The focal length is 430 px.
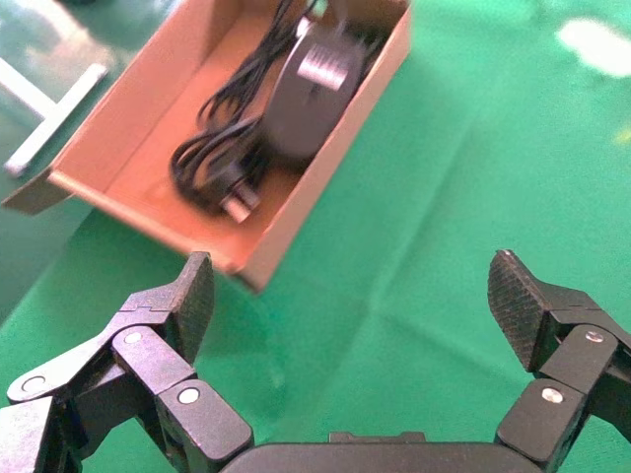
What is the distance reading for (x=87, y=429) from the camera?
0.099 m

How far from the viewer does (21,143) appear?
1.510 metres

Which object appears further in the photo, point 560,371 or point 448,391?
point 448,391

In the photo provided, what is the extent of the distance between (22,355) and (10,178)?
1415mm

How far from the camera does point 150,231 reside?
0.907ft

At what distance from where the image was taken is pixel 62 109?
1506 mm

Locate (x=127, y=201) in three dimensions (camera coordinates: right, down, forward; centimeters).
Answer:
(-15.4, -2.9, 35.4)

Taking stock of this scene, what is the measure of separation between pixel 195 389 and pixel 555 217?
0.262 metres

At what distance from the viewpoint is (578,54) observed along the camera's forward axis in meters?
0.310

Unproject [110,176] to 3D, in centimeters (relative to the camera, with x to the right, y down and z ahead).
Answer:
(-17.1, -5.0, 36.2)

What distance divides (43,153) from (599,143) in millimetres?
1649

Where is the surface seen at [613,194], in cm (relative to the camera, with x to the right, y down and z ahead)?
(19.2, -2.7, 26.9)

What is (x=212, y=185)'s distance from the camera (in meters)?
0.317

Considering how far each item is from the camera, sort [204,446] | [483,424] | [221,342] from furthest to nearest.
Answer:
[221,342] → [483,424] → [204,446]

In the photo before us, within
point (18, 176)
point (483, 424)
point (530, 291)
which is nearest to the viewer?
point (530, 291)

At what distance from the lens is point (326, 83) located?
11.73 inches

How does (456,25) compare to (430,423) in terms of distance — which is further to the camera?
(456,25)

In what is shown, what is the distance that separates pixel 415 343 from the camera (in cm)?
26.6

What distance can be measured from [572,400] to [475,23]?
0.341 meters

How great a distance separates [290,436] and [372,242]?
135 mm

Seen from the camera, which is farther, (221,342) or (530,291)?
(221,342)

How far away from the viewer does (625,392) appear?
9.6 centimetres

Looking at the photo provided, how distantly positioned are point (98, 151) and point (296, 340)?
220 millimetres
